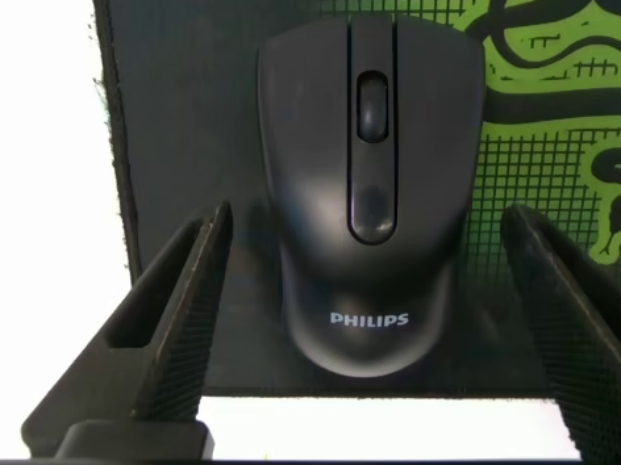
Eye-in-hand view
<question>If you measured from the camera, would the spot at (570, 348) or the spot at (494, 247) be closer?</question>
<answer>the spot at (570, 348)</answer>
<question>For this image, determine the depth of the spot at (425, 206).</question>
<answer>around 0.10 m</answer>
<question>What distance separates the spot at (425, 206) from the spot at (426, 314)?</question>
<answer>around 0.03 m</answer>
<question>What depth would a depth sensor at the camera report for the spot at (534, 293)?</question>
<answer>around 0.09 m</answer>
<question>Depth check: which is nearer the camera, the spot at (426, 314) or the spot at (497, 246)?</question>
<answer>the spot at (426, 314)</answer>
<question>Is it more than 0.042 m from the camera to the spot at (159, 287)? Answer yes or no.</question>
<answer>yes</answer>
